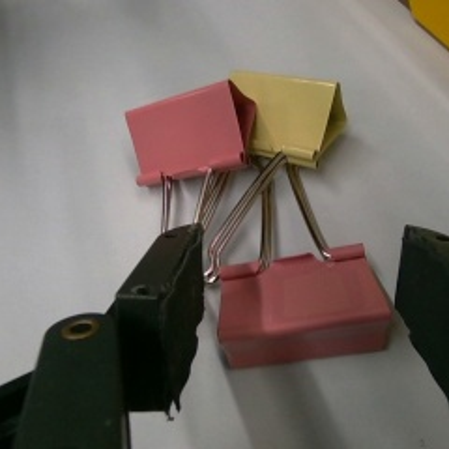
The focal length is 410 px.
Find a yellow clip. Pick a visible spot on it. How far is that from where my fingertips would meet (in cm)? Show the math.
Where the fingertips would meet: at (293, 248), depth ≈ 11.2 cm
Yellow clip: at (290, 116), depth ≈ 13.6 cm
Ahead = object depth - fingertip depth = 13.6 - 11.2 = 2.4 cm
Right of the fingertips ≈ 0.1 cm
Down from the fingertips ≈ -4.2 cm
Straight-line distance = √(ahead² + right² + down²) = √(2.4² + 0.1² + (-4.2)²) = 4.8 cm
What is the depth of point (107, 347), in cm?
6.0
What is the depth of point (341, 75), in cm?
17.0
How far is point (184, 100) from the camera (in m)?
0.131
